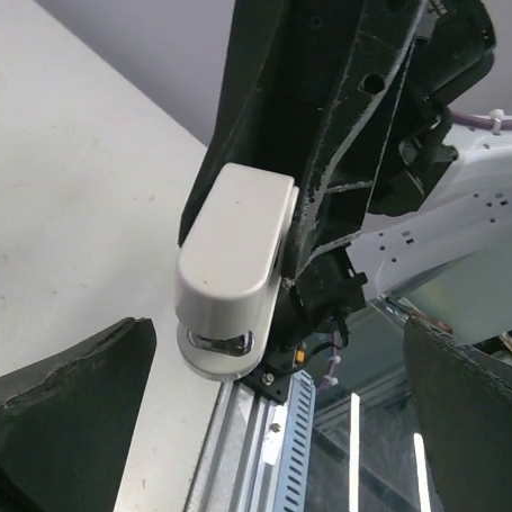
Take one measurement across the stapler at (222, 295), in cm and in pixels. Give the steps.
Real span ≈ 6.2 cm
Edge pixels: (206, 377), (249, 168)
Span in the image = √((249 - 206)² + (377 - 168)²) = 213 px
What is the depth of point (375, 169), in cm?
18.9
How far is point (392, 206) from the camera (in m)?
0.320
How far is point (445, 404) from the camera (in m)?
0.108
